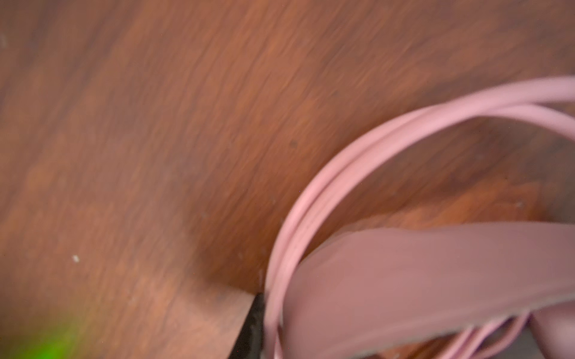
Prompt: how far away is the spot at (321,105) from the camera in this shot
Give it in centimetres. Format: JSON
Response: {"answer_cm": 8.3}

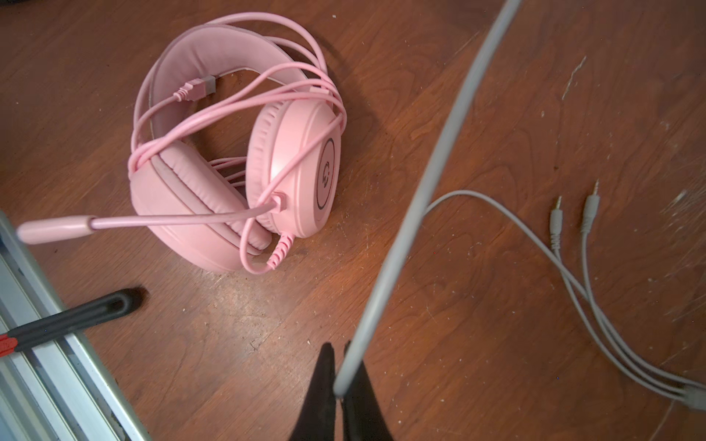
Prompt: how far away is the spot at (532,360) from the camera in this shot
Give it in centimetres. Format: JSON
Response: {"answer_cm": 22.1}

